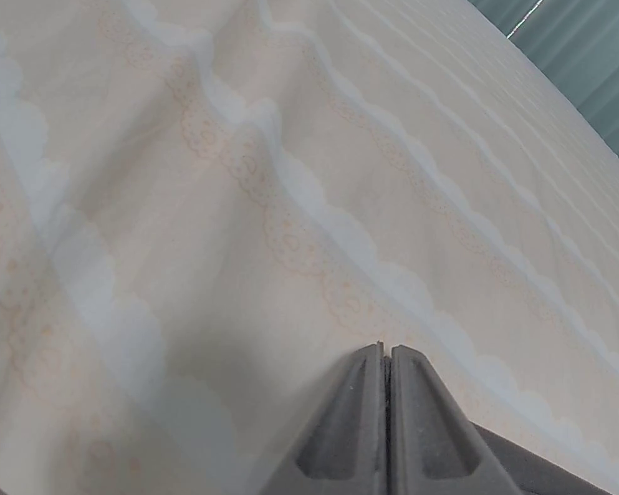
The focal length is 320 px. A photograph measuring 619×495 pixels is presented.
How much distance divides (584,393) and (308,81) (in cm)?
23.0

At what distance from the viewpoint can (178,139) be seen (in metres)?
0.110

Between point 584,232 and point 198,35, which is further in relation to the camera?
point 584,232

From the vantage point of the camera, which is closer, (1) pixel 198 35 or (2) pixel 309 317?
(2) pixel 309 317

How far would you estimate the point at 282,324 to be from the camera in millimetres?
97

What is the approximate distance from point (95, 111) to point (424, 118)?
0.182m

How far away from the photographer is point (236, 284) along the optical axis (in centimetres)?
9.7

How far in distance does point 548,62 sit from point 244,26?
138.7cm

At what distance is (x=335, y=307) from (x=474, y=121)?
0.217 m

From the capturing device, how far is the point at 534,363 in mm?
129

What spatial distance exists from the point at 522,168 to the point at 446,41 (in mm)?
226

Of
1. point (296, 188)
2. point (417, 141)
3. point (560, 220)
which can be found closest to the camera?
point (296, 188)

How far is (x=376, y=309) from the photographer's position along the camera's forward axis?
0.113 meters

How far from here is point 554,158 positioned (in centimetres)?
29.4

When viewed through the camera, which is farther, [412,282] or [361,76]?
[361,76]

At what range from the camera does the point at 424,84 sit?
0.223 meters

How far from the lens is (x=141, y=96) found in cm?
11.0

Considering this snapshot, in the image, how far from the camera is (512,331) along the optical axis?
13.3cm

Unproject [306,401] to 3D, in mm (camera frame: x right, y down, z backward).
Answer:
(-2, 43, -89)

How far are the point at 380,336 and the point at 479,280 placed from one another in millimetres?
66

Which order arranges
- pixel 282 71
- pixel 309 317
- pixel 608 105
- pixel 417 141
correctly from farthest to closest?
1. pixel 608 105
2. pixel 417 141
3. pixel 282 71
4. pixel 309 317

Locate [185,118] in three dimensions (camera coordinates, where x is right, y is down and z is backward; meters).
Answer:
(-0.048, -0.046, -0.115)

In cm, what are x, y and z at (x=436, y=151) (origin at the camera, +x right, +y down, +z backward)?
(7.6, -5.8, -17.9)
